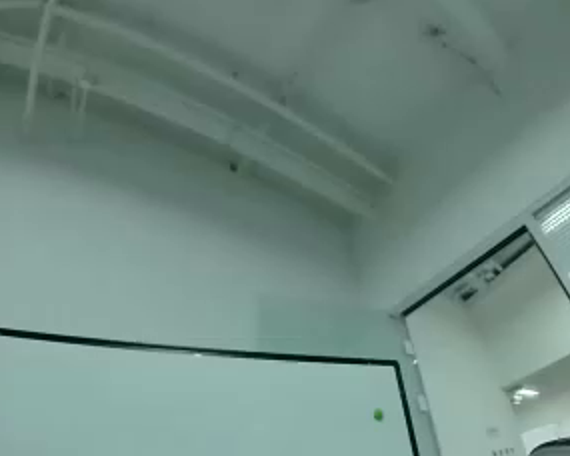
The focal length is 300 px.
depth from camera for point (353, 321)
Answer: 1.80 meters
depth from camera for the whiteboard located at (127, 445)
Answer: 0.51 meters
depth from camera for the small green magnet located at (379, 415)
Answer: 0.65 meters
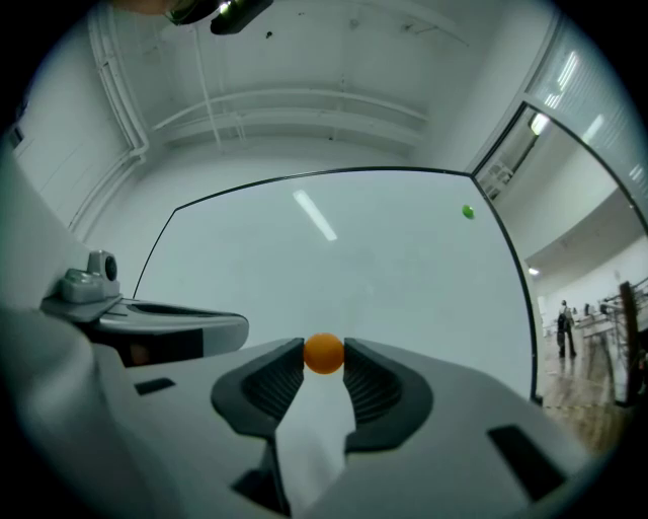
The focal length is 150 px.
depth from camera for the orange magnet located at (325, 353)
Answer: 0.10 meters
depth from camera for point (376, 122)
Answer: 1.37 meters
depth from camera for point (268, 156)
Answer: 1.43 meters
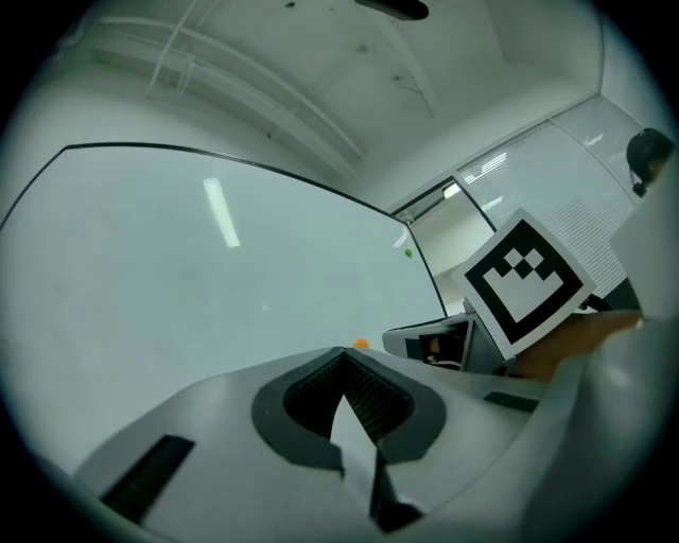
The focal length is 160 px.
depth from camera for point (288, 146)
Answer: 1.70 meters
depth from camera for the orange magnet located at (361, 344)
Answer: 0.23 meters
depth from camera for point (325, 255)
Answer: 0.29 meters
